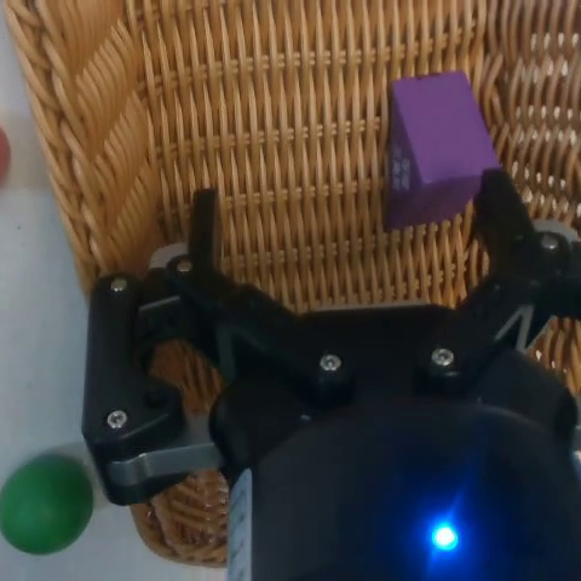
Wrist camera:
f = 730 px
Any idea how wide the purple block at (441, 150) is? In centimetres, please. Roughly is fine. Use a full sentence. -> The physical width of the purple block at (441, 150) comes out to 4cm.
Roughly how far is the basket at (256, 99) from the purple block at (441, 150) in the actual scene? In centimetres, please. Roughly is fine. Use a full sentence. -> A straight line from the basket at (256, 99) to the purple block at (441, 150) would be 7cm long.
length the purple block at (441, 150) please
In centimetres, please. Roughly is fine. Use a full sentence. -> The estimate for the length of the purple block at (441, 150) is 5cm.
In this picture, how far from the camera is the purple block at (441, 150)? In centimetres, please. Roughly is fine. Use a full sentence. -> Measured from the camera, the purple block at (441, 150) is 26cm away.
